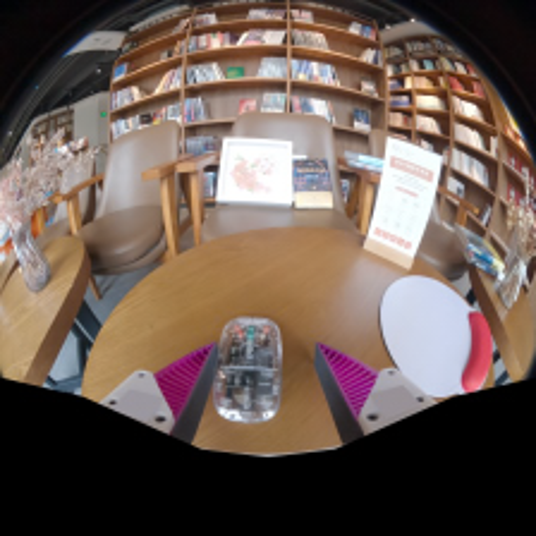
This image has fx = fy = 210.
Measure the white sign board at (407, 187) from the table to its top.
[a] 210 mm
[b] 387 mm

a

